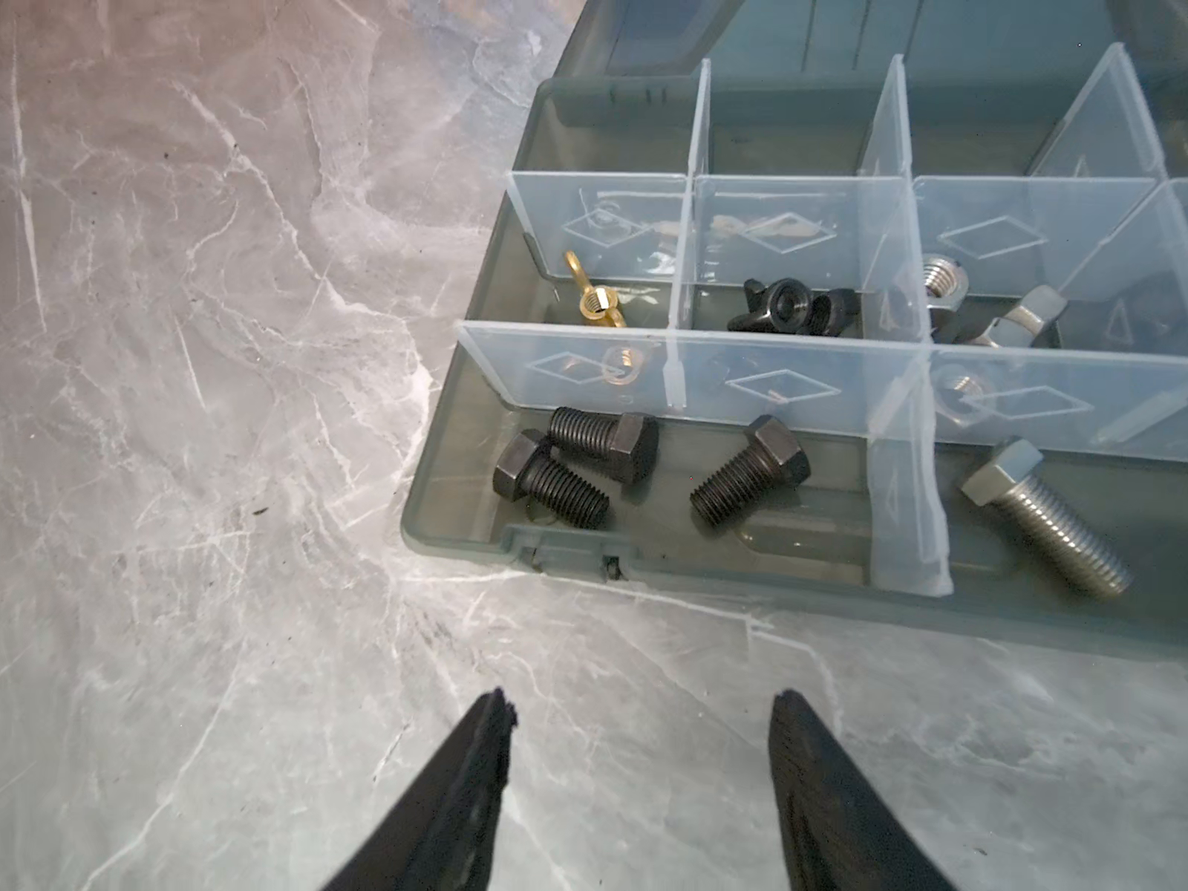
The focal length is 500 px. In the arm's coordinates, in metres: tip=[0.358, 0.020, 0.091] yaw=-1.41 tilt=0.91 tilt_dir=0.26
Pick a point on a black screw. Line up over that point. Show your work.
Black screw: at (532, 474)
Going straight down, the gripper lands at: (664, 704)
Gap right in the picture ≈ -0.044 m
Gap up in the picture ≈ 0.069 m
Picture right, in the arm's axes = (cos(yaw), sin(yaw)) = (cos(-1.41), sin(-1.41)) = (0.160, -0.987)
Picture up, in the arm's axes = (-sin(yaw), cos(yaw)) = (0.987, 0.160)
Move = gap right × picture right + gap up × picture up = -0.044 × (0.160, -0.987) + 0.069 × (0.987, 0.160) = (0.061, 0.054) m
New position = tip + move = (0.358, 0.020) + (0.061, 0.054) = (0.419, 0.074) m
Distance to move = √(0.061² + 0.054²) = 0.081 m
Lined up before the move (within 0.02 m)? 0.081 ≥ 0.02, so no
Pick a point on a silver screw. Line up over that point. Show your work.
Silver screw: at (1003, 484)
Going straight down, the gripper lands at: (664, 704)
Gap right in the picture ≈ 0.111 m
Gap up in the picture ≈ 0.059 m
Picture right, in the arm's axes = (cos(yaw), sin(yaw)) = (cos(-1.41), sin(-1.41)) = (0.160, -0.987)
Picture up, in the arm's axes = (-sin(yaw), cos(yaw)) = (0.987, 0.160)
Move = gap right × picture right + gap up × picture up = 0.111 × (0.160, -0.987) + 0.059 × (0.987, 0.160) = (0.076, -0.100) m
New position = tip + move = (0.358, 0.020) + (0.076, -0.100) = (0.434, -0.080) m
Distance to move = √(0.076² + (-0.100)²) = 0.126 m
Lined up before the move (within 0.02 m)? 0.126 ≥ 0.02, so no
